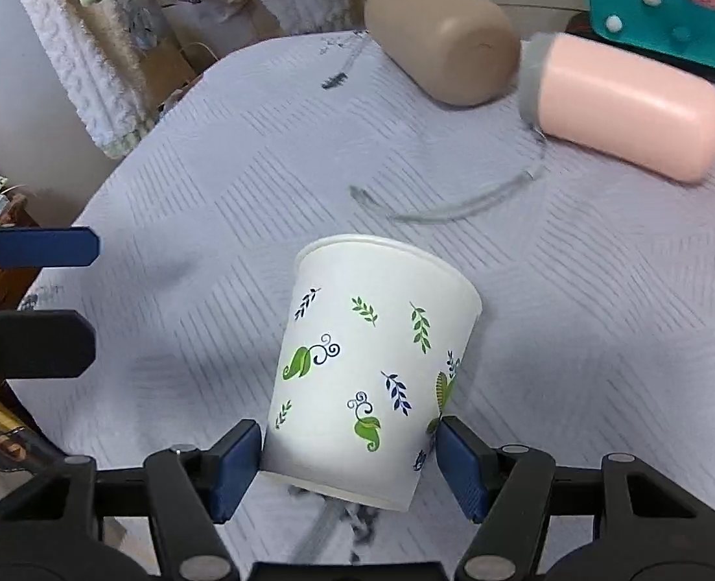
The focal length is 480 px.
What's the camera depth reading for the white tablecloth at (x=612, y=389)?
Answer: Somewhere near 17.3 cm.
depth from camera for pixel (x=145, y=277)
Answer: It's roughly 27.8 cm from the lens.
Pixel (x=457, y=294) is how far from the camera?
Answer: Maybe 14.3 cm.
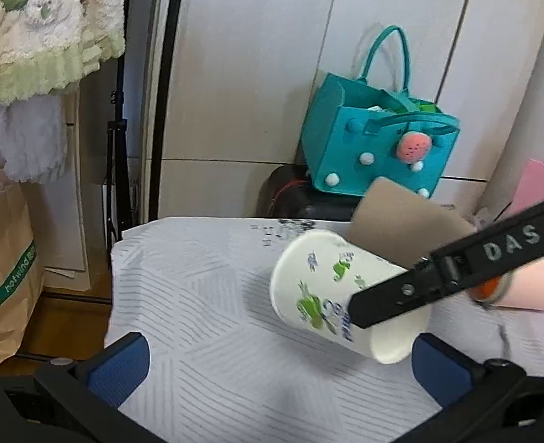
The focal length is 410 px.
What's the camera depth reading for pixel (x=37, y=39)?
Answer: Somewhere near 40.2 cm.
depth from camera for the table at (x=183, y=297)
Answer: It's roughly 28.8 cm from the lens.
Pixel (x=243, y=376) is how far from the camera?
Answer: Maybe 24.3 cm.
